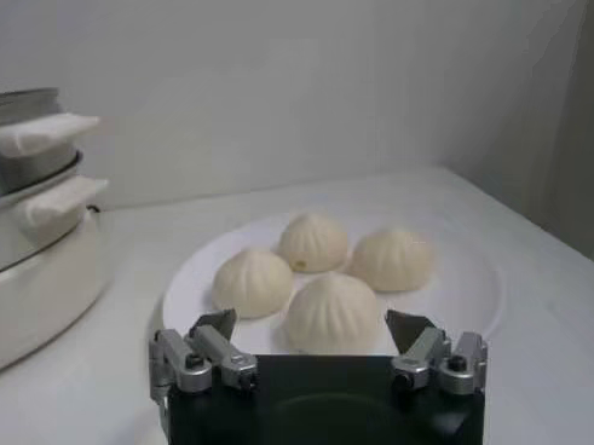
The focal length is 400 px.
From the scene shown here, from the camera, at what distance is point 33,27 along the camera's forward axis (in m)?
0.59

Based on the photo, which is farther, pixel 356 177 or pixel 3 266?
pixel 356 177

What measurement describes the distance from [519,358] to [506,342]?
1.9 cm

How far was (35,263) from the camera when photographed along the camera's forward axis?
1.118 ft

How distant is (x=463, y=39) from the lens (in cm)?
63.3

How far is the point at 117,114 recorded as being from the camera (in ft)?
2.12

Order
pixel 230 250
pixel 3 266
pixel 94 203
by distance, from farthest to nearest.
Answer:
pixel 94 203
pixel 230 250
pixel 3 266

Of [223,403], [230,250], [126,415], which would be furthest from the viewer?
[230,250]

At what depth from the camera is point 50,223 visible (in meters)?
0.35

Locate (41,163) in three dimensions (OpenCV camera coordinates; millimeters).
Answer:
(-220, -50, 342)

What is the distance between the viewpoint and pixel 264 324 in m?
0.36

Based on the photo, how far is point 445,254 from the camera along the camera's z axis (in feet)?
1.40

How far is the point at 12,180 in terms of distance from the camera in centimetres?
31.5

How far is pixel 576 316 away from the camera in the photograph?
339 mm

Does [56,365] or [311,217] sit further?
[311,217]

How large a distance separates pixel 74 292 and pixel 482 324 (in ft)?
1.22

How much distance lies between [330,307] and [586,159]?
660mm

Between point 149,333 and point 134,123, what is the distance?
0.41 m

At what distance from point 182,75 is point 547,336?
23.16 inches

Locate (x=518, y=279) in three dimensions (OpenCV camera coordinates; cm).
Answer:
(22.0, 5.7, 39.8)

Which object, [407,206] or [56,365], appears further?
[407,206]

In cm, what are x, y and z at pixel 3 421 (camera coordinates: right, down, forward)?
(-22.0, 14.9, 29.3)

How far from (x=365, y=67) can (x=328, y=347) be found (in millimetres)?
488
